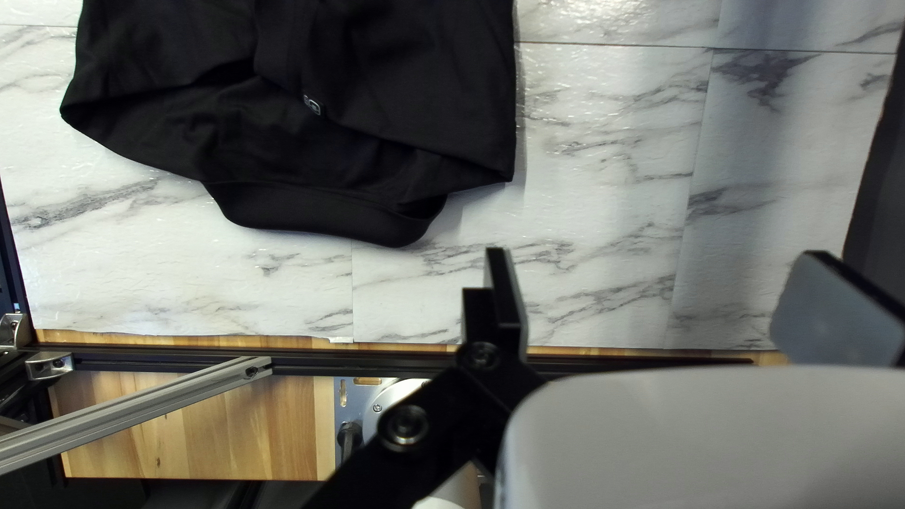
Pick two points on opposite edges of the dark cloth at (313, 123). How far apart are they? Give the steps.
Physical size ≈ 35.9 cm
Edge pixels: (69, 123), (514, 123)
Apparent size = 514 − 69 = 445 px
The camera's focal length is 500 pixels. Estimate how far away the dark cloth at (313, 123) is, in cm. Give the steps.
Distance = focal length × physical size ÷ apparent size = 500 × 35.9 ÷ 445 = 40.3 cm
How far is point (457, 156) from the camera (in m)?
0.40
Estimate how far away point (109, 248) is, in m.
0.45
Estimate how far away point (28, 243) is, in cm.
45.0
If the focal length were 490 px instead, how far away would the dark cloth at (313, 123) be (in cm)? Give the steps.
Distance = focal length × physical size ÷ apparent size = 490 × 35.9 ÷ 445 = 39.5 cm
